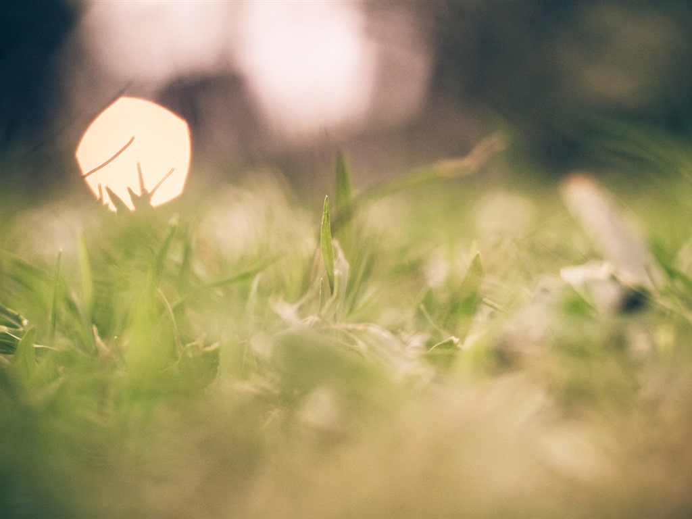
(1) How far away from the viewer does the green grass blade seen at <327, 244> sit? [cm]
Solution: 15
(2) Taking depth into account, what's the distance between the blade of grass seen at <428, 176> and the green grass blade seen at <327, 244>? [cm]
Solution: 4
